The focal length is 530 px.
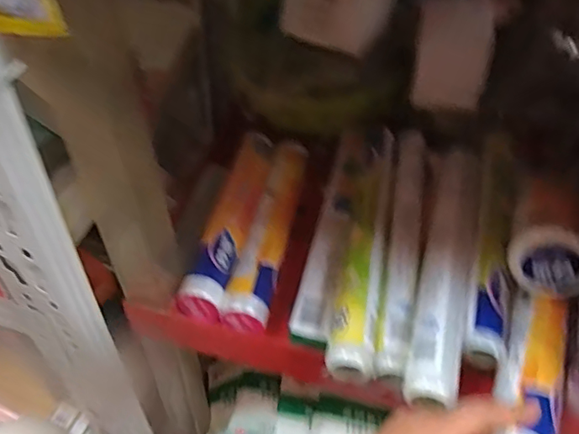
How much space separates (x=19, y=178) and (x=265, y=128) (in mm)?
326

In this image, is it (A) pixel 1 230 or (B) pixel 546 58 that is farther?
(B) pixel 546 58

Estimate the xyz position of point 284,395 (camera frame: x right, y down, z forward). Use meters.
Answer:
(-0.009, 0.249, 0.732)

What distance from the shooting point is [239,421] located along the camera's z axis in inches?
28.60

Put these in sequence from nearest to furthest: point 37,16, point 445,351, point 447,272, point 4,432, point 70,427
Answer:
1. point 37,16
2. point 445,351
3. point 447,272
4. point 4,432
5. point 70,427

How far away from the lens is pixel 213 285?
1.690ft

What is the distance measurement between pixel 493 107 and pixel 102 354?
514mm

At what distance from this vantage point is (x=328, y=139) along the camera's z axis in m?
0.66

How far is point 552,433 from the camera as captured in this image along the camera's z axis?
1.288 ft

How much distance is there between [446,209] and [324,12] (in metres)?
0.24

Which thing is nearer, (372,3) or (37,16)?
(37,16)

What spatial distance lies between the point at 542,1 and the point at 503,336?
33.4 centimetres

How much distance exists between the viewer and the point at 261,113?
62.7cm

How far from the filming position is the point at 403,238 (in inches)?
20.66

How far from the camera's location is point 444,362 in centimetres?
41.1

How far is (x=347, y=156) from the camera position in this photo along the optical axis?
0.64 metres

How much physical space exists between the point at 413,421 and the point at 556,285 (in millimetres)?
178

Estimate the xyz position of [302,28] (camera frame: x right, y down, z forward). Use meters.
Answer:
(0.012, -0.209, 0.596)

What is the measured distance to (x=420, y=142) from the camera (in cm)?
62.5

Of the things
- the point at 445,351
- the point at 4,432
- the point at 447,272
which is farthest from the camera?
the point at 4,432

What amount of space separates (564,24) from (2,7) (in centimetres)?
52.1

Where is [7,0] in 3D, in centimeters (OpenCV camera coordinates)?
(-12.4, -9.5, 22.2)
